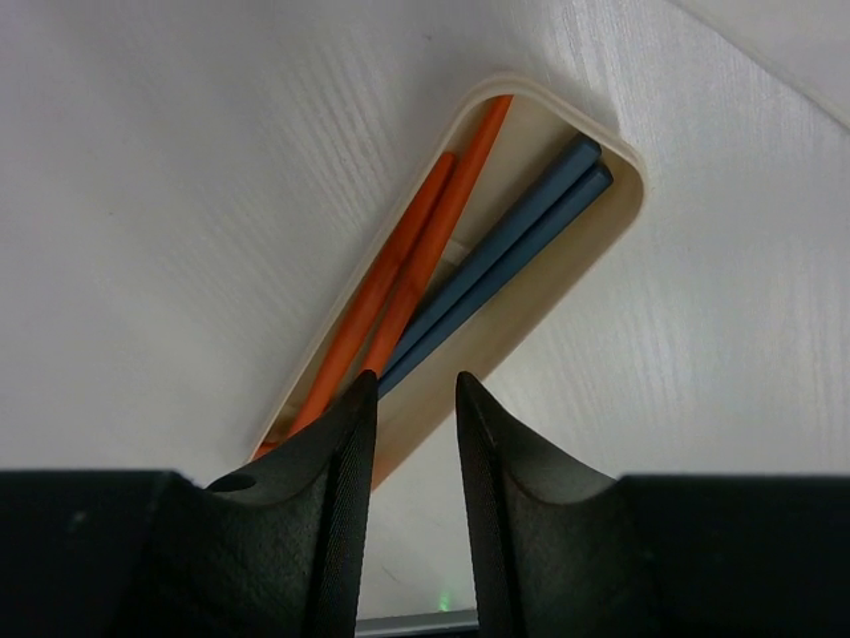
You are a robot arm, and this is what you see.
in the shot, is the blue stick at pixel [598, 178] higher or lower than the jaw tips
Higher

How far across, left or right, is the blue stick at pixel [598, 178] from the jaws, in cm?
Right 4.7 centimetres

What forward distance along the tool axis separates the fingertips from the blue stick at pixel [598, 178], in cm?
2.9 centimetres

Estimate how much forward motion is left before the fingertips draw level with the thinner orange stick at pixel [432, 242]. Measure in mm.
30 millimetres

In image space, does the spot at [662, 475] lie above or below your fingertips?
Below

